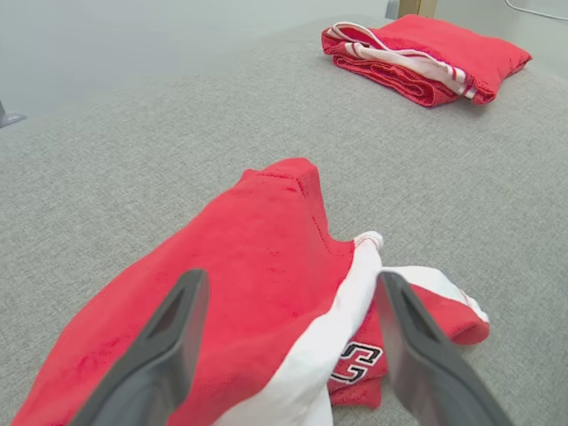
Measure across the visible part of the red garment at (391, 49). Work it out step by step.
Physical span ≈ 18.4 cm
Edges: (326, 29), (499, 84)
Apparent span = √((499 − 326)² + (84 − 29)²) = 182 px
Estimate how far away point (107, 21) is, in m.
0.640
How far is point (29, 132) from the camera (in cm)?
35.9
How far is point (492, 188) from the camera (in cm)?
32.7
